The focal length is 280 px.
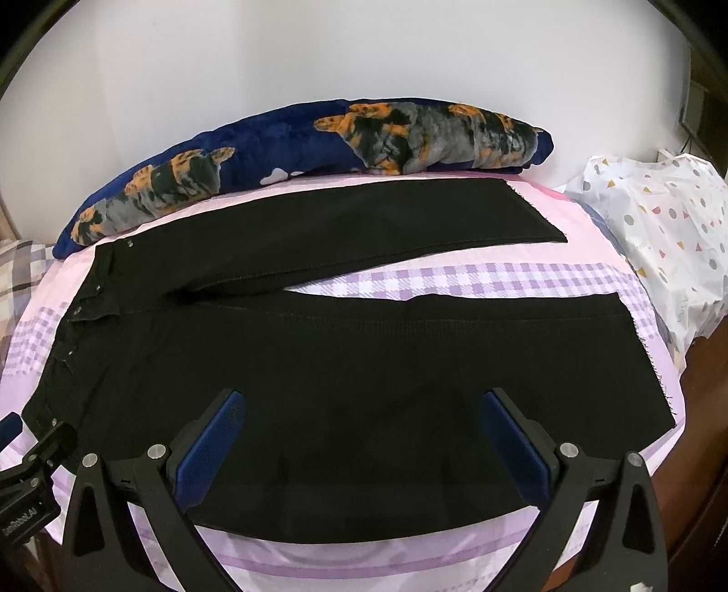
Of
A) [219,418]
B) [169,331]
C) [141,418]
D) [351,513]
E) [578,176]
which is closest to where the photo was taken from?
[219,418]

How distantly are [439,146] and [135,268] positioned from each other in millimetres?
502

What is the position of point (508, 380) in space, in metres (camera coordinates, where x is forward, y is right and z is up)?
(0.202, 0.119, -0.058)

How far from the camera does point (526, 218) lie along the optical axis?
0.361 m

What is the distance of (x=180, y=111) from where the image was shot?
0.372 meters

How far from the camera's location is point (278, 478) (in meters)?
0.158

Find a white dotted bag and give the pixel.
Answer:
(669, 237)

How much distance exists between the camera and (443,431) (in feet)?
0.587

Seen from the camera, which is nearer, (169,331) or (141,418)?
(141,418)

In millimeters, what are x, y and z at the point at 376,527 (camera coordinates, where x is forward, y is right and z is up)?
(137, 8, -136)

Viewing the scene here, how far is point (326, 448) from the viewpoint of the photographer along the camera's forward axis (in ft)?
0.568

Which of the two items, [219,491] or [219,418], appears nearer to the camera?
[219,418]

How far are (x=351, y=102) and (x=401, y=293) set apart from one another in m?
0.334

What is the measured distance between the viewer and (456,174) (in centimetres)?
45.1

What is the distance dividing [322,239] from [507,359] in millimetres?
227

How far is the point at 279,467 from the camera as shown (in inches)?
6.41

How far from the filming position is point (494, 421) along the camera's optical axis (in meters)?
0.093

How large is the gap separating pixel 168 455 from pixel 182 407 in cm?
15.9
